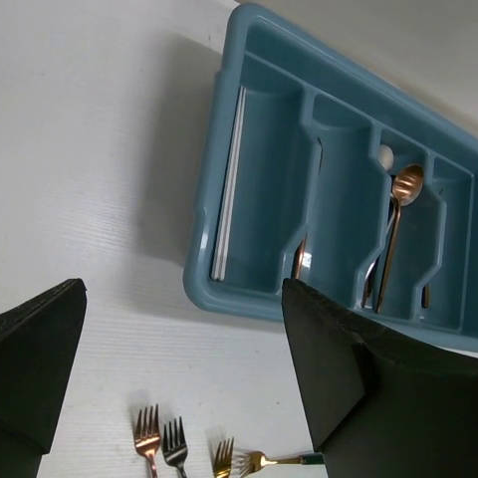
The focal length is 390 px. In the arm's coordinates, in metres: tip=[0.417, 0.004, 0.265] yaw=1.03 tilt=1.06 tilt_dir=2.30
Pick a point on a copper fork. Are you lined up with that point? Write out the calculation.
Copper fork: pixel (147, 430)
Going straight down, the gripper lands at: (67, 284)
Offset right in the picture ~ 0.083 m
Offset up in the picture ~ -0.151 m
Picture right, in the arm's axes = (cos(yaw), sin(yaw)) = (cos(1.03), sin(1.03)) = (0.515, 0.857)
Picture up, in the arm's axes = (-sin(yaw), cos(yaw)) = (-0.857, 0.515)
Move = offset right * picture right + offset up * picture up = 0.083 * (0.515, 0.857) + (-0.151) * (-0.857, 0.515) = (0.172, -0.007) m
New position = tip + move = (0.417, 0.004) + (0.172, -0.007) = (0.589, -0.003) m
Length of the move = sqrt(0.172**2 + (-0.007)**2) = 0.172 m
Lined up (within 0.02 m)? 0.172 >= 0.02, so no
